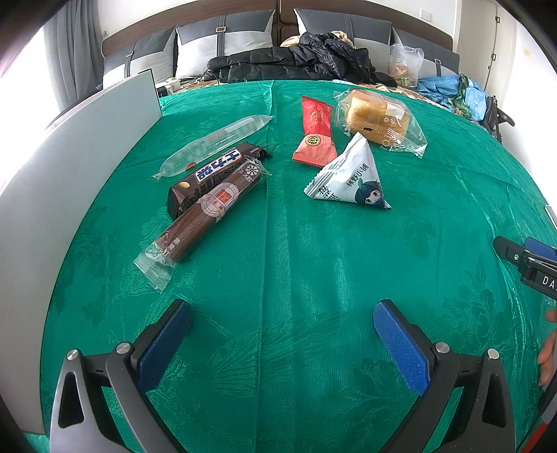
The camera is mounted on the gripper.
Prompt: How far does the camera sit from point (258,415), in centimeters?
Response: 7.8 cm from the camera.

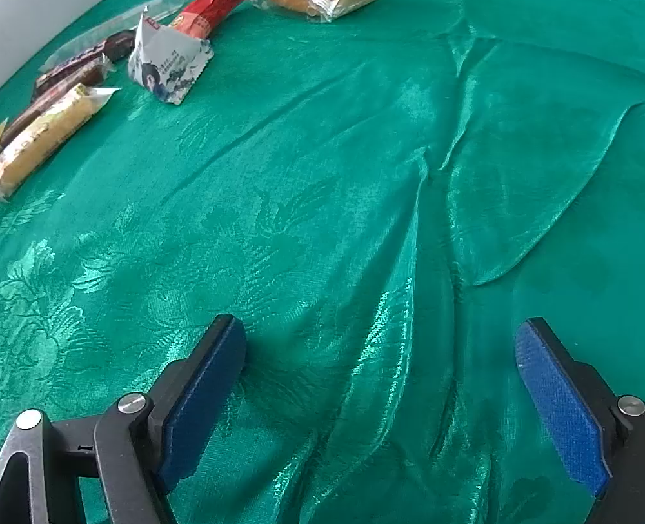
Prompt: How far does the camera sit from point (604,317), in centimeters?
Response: 11.2 cm from the camera.

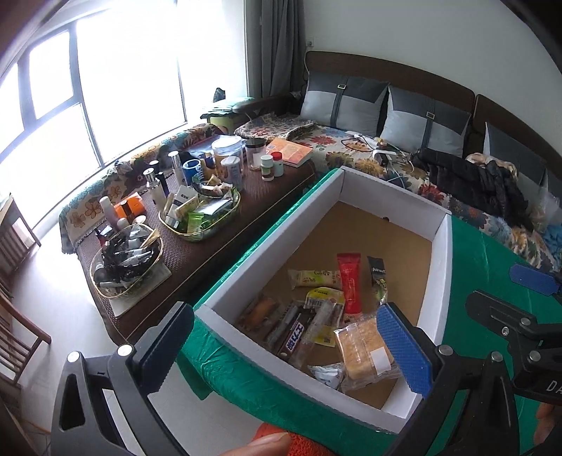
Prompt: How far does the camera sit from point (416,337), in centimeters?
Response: 7.6 cm from the camera.

